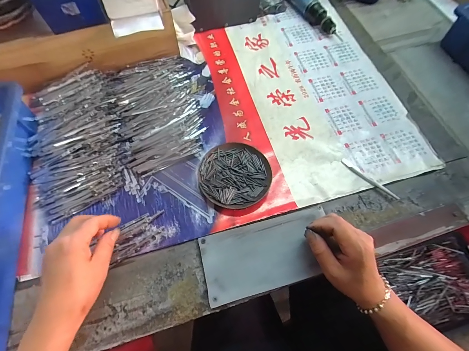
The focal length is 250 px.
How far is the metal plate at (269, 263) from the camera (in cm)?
35.4
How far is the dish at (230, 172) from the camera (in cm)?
40.4
